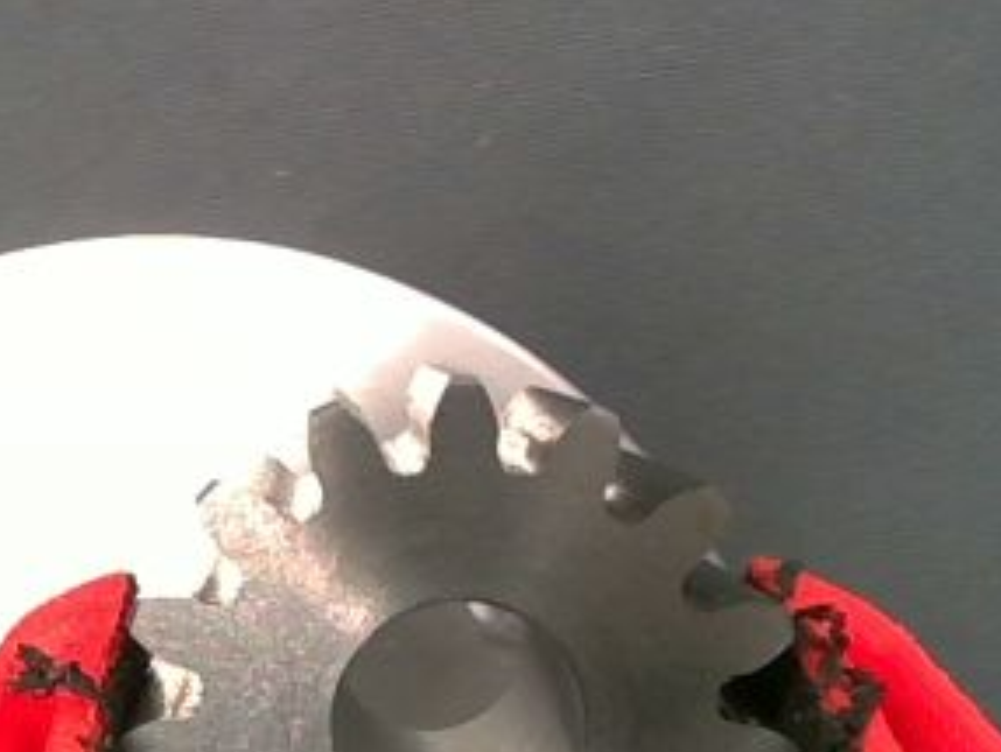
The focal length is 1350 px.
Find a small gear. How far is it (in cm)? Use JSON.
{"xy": [439, 732], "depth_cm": 9.2}
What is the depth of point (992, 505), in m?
0.148
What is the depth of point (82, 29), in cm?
15.0
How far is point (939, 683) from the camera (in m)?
0.076
